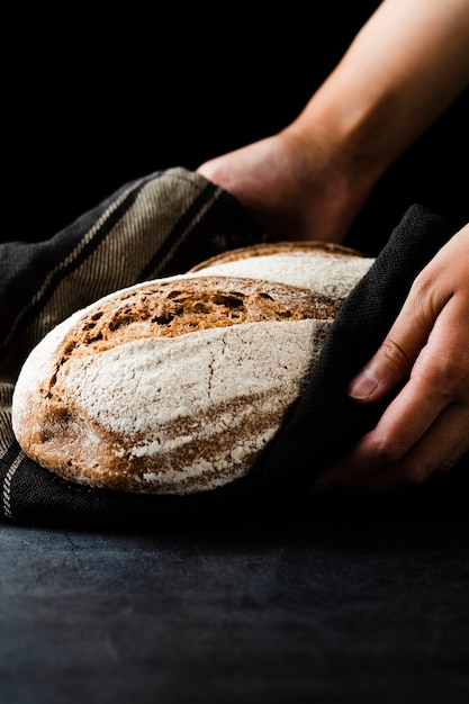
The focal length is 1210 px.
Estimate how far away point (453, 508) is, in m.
0.659
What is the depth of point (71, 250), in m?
0.812
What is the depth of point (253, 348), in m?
0.634
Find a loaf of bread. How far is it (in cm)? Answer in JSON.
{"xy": [181, 371], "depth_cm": 62.5}
